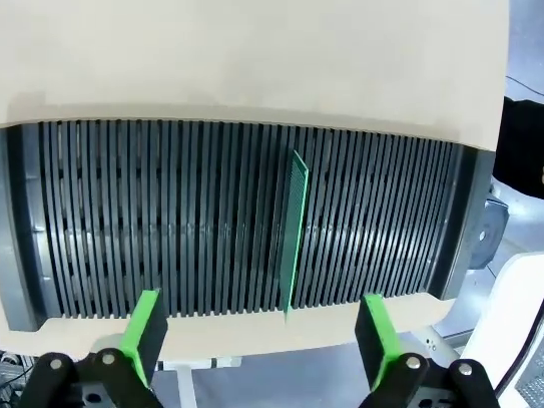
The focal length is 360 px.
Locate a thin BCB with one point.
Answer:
[293,232]

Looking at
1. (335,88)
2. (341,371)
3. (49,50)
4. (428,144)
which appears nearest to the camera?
(49,50)

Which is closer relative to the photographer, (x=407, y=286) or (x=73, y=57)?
(x=73, y=57)

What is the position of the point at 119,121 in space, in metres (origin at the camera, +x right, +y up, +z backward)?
(-0.116, 0.063, -0.252)

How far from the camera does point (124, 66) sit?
0.836 ft

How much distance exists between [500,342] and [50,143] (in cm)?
79.5

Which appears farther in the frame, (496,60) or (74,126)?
(496,60)

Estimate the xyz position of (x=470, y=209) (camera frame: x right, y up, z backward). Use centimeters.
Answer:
(21.5, -0.6, -34.8)

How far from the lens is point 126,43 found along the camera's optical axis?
0.249 meters

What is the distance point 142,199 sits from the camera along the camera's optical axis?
10.64 inches

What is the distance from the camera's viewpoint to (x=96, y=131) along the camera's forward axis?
0.802ft

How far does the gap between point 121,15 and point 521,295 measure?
29.27 inches

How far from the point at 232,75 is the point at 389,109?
0.158m

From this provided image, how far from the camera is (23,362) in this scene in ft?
3.761

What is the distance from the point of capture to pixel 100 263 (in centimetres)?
27.7

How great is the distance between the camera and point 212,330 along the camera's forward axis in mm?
356

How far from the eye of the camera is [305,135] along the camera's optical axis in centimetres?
29.5

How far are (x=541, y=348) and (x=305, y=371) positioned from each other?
1254 millimetres
